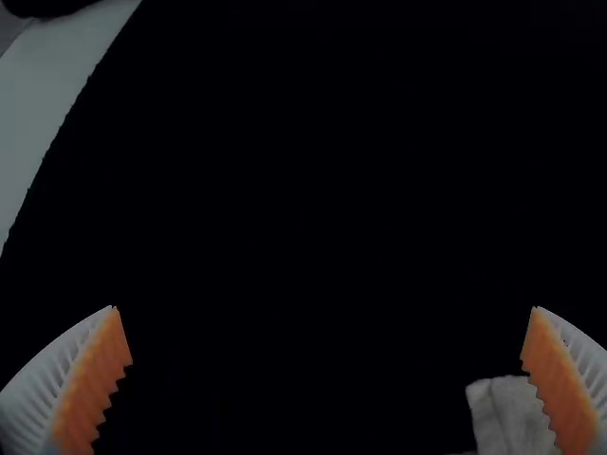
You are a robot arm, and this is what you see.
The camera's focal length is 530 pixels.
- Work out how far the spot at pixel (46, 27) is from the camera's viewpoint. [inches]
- ~22.8 in
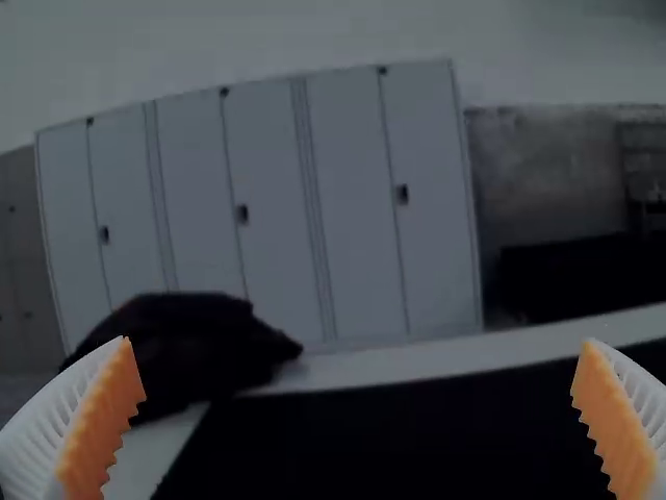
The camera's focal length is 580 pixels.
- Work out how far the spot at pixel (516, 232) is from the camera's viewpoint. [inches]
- ~161.6 in
